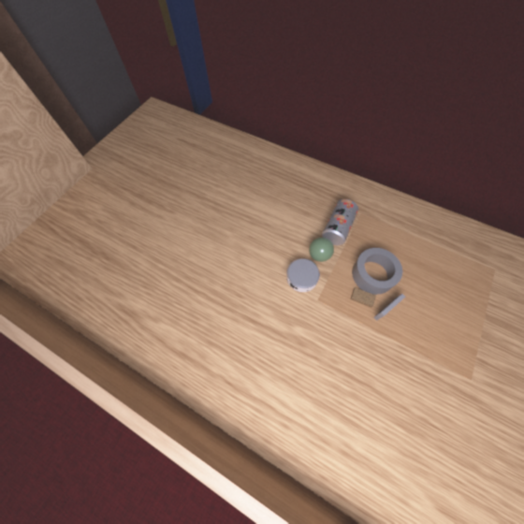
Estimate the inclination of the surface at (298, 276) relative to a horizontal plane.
0°
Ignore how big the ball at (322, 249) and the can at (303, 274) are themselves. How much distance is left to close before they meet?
10 mm
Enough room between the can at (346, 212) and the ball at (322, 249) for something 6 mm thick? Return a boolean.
true
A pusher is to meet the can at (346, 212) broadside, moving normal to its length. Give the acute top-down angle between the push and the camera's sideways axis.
28°
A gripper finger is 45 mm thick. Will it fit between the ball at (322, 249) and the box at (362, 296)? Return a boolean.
true
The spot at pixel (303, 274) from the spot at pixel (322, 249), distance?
81 mm
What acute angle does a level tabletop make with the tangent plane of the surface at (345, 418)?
0°
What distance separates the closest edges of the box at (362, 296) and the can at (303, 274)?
93 mm
